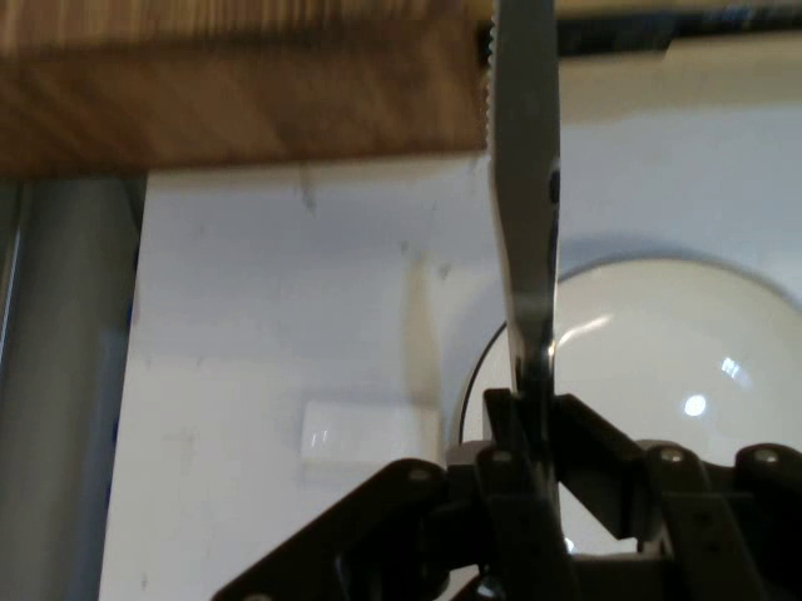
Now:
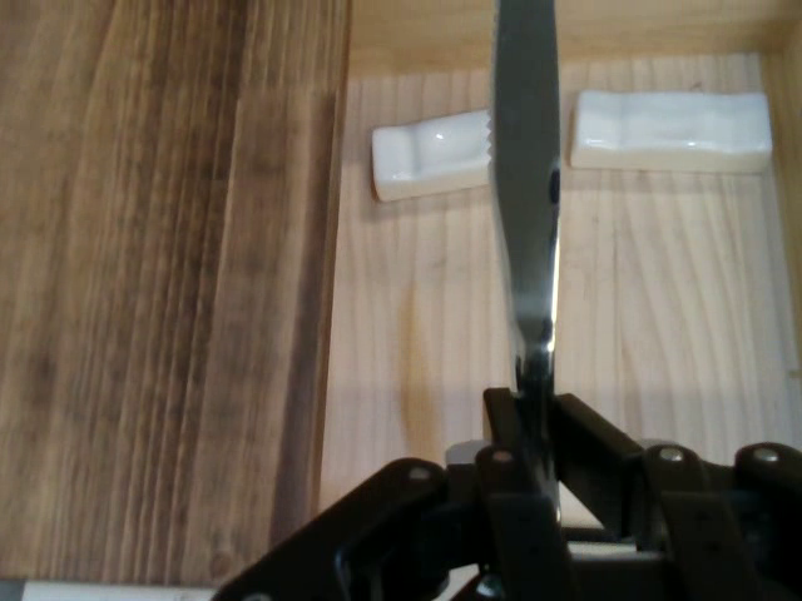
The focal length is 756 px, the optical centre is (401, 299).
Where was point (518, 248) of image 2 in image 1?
moved
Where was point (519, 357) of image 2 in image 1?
moved
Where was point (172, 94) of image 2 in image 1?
out of view
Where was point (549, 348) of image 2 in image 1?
moved
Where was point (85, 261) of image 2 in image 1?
out of view
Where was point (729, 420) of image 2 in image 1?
out of view
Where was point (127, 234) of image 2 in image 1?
out of view
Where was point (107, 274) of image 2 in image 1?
out of view
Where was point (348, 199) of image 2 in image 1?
out of view
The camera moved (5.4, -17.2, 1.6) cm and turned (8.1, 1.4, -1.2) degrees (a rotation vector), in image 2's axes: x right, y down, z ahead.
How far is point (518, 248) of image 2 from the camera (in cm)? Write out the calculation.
Same point in image 1: it moved, so can't triangulate
Estimated depth: about 17.1 cm
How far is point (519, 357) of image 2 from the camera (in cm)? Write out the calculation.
Same point in image 1: it moved, so can't triangulate
Estimated depth: about 17.5 cm
